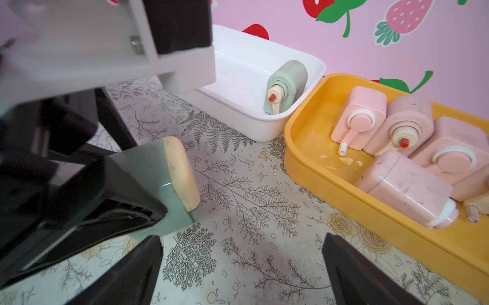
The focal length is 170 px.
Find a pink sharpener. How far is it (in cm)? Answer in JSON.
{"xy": [364, 110], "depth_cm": 25.2}
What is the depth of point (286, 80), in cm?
28.6
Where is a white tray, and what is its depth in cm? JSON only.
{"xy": [250, 57], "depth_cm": 46.1}
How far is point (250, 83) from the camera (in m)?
0.431
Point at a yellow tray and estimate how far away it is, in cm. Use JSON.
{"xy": [426, 246], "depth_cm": 16.5}
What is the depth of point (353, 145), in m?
0.298
